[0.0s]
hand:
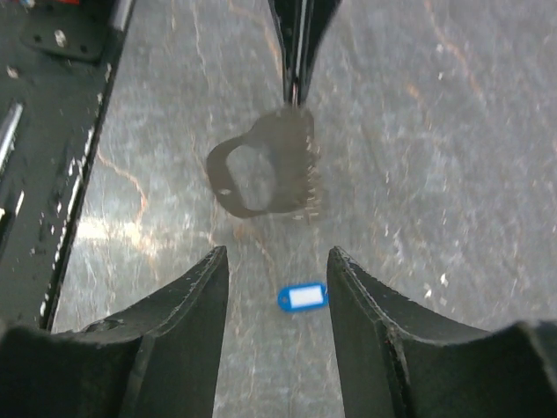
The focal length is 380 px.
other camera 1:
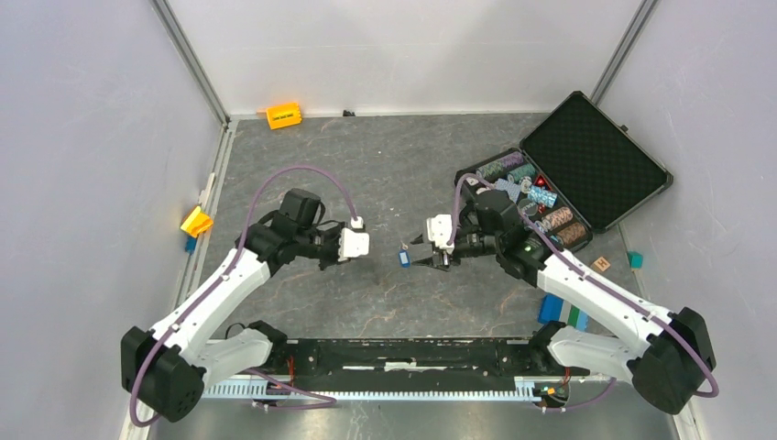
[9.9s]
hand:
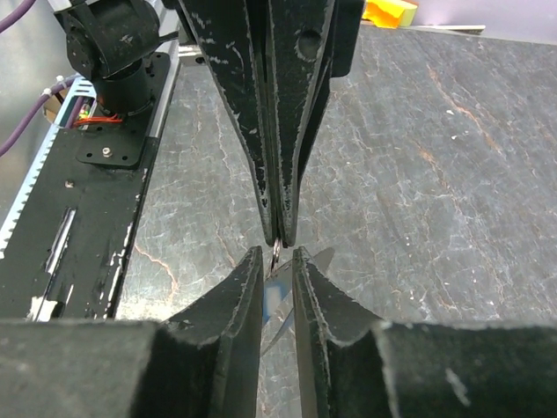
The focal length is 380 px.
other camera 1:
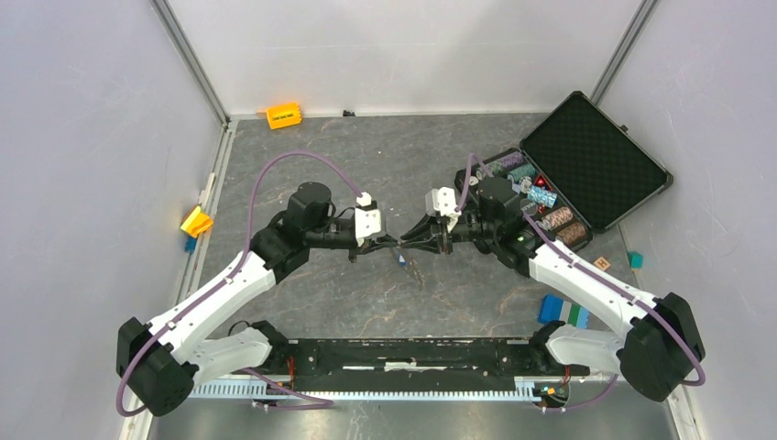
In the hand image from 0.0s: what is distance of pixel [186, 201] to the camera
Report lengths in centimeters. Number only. 34.6
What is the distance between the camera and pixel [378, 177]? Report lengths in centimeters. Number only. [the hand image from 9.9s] 45.7
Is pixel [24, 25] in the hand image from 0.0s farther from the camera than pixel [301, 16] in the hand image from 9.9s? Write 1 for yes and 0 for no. 1
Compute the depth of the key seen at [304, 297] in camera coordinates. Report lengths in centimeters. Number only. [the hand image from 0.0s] 33.9
